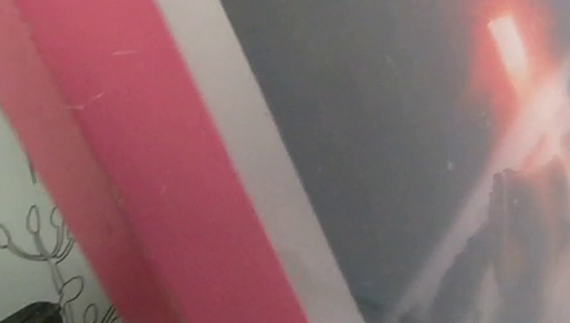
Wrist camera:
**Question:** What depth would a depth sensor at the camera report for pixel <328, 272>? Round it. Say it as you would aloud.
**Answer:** seventeen centimetres

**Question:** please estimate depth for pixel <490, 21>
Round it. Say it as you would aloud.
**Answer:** twenty-six centimetres

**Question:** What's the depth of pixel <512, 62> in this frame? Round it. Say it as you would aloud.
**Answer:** twenty-six centimetres

